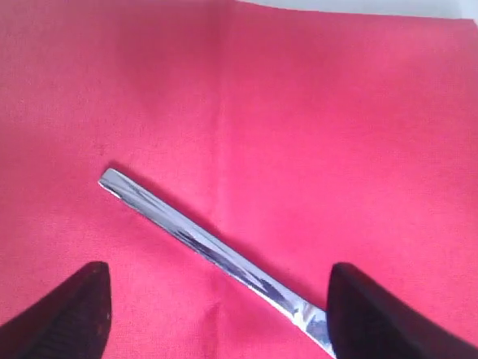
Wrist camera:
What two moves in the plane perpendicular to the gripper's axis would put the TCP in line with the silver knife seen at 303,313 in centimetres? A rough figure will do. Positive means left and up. -4, -4
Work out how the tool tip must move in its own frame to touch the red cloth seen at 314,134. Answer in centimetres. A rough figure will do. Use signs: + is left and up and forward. -5, 3, 9
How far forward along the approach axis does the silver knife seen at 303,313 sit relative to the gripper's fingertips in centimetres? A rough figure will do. 4
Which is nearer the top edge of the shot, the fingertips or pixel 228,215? pixel 228,215
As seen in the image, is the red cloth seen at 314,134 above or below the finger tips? above
